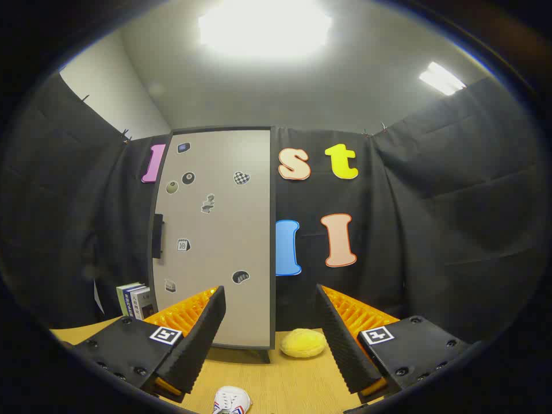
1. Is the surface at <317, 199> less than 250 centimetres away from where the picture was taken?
Yes.
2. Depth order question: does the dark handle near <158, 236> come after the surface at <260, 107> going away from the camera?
No.
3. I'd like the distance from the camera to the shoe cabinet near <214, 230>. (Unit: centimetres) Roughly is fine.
About 49 centimetres.
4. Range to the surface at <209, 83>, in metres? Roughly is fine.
About 1.78 metres.
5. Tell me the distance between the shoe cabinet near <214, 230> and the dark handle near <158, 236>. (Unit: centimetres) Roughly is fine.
About 17 centimetres.
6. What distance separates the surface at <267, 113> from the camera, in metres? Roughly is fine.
About 2.37 metres.
